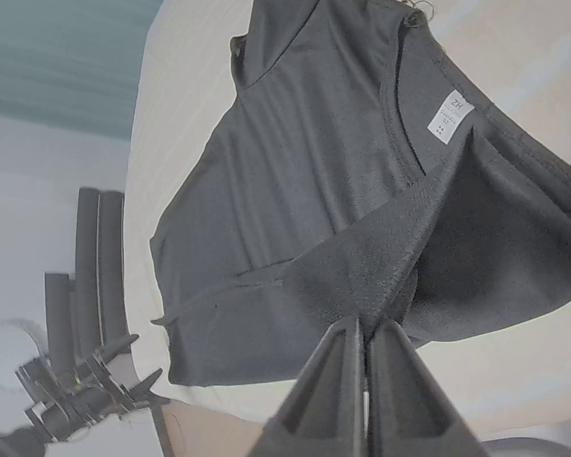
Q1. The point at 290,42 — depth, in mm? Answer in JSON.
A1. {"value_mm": 277}

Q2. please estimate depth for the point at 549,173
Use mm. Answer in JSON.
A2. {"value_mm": 114}

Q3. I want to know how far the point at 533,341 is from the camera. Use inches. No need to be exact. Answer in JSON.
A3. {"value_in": 5}

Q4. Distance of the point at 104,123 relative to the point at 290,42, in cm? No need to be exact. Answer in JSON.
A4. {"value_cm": 267}

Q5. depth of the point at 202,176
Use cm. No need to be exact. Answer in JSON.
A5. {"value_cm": 44}

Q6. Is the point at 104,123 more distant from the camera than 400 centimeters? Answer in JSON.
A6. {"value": false}

